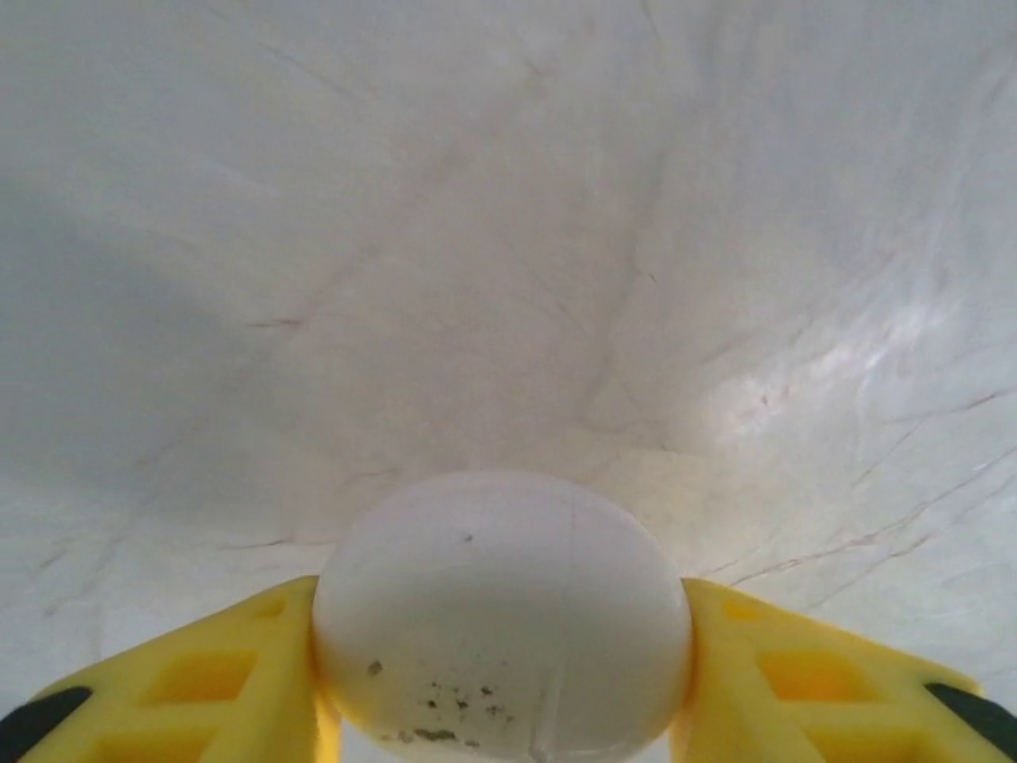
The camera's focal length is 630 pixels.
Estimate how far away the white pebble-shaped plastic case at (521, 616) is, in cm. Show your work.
True size: about 4.6 cm
Opposite edges: (313, 614), (688, 618)
Apparent size = sqrt((688 - 313)^2 + (618 - 614)^2) = 375 px
Depth = focal length * true size / apparent size = 630 * 4.6 / 375 = 7.7 cm
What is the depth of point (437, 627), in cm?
7.2
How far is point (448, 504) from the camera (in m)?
0.076
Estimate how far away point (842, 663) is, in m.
0.068
